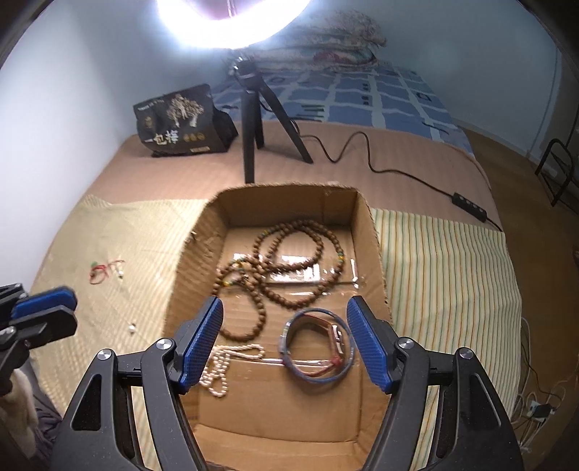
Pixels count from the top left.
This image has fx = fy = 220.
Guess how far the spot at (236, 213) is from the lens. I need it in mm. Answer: Looks like 262 millimeters.
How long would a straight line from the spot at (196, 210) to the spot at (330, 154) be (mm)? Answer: roughly 244 millimeters
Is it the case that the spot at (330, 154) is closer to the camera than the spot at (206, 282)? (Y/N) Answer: N
